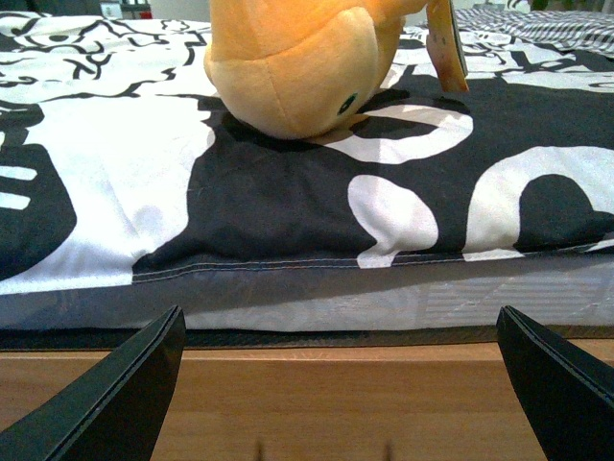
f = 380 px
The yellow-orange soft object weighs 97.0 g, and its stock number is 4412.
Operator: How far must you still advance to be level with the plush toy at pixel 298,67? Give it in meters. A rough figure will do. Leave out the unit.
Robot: 0.12
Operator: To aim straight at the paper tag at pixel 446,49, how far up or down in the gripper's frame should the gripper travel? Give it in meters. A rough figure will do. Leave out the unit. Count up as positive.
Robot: 0.05
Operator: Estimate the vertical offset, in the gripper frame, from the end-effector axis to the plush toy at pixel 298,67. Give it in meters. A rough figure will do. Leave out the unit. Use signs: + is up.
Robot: 0.05
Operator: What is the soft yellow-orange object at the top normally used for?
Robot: It is normally used for playing with or cuddling.
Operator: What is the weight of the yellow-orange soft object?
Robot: The yellow-orange soft object weighs 97.0 g.
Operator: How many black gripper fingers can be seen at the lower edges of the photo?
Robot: Two
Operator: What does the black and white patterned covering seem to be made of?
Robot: Fabric
